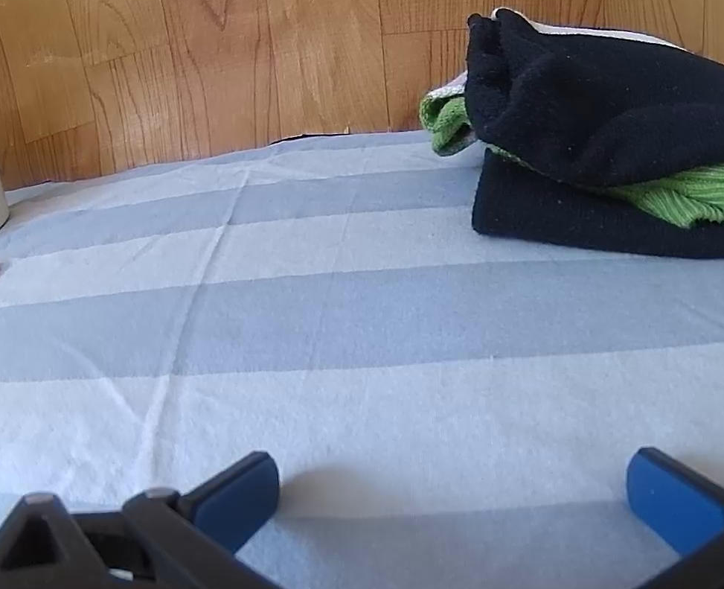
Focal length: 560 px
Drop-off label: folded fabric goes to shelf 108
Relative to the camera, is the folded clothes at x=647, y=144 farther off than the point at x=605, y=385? yep
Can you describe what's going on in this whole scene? An open gripper is held over a pale fabric surface with wide blue-grey and whitish stripes. A folded bundle of black and green cloth sits at the upper right, and a wood-patterned surface runs along the back. The edge of a whitish object just shows at the far left.
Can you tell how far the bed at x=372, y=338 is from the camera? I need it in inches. 8.2
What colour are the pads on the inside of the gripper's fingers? The pads are blue.
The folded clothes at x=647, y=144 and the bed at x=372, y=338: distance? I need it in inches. 5.6
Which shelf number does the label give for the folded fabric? Shelf 108
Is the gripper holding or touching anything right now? No, the gripper's jaws are open with nothing between them.
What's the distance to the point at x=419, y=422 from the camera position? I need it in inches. 6.7
